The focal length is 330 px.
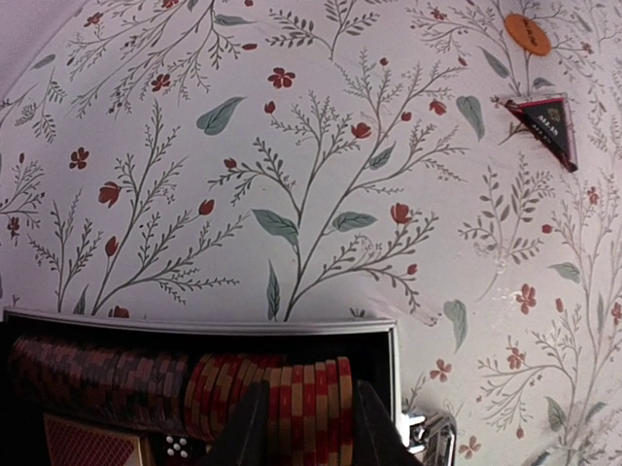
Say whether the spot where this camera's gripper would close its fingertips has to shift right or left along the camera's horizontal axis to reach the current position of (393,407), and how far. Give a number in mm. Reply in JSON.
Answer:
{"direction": "right", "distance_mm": 35}

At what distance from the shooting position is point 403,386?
0.154 metres

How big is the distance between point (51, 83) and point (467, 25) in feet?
1.108

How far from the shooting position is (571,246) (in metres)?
0.172

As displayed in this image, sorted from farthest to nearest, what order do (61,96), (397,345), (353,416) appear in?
(61,96) → (397,345) → (353,416)

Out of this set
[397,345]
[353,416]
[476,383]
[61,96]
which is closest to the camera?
[353,416]

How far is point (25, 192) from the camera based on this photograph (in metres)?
0.173

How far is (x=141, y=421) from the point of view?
0.108 metres

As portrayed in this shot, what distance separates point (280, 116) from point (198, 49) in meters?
0.084

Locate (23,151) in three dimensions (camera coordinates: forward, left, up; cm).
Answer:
(18.0, 21.2, 5.7)

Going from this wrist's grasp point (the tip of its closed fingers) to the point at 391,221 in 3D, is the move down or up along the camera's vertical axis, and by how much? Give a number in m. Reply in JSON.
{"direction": "up", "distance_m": 0.055}

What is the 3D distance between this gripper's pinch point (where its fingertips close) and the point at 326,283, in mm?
76

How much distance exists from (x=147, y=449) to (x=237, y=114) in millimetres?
189

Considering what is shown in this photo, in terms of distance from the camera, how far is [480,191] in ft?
0.585

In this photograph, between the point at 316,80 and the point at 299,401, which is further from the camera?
the point at 316,80

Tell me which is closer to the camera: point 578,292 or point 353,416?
point 353,416

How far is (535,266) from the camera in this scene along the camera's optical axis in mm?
169

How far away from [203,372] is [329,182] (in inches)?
4.49

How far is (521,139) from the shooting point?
18.8 cm

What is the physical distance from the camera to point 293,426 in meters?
0.068

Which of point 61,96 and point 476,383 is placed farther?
point 61,96

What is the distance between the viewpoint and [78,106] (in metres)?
0.187

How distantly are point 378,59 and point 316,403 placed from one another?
0.202m

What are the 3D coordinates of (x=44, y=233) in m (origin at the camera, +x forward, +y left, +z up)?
(0.167, 0.170, -0.003)

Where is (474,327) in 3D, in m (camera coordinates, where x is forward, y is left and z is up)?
(0.161, -0.091, -0.054)

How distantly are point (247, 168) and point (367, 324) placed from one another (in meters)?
0.104

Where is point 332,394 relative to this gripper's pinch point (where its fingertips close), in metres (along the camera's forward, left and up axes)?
(-0.010, -0.006, 0.006)
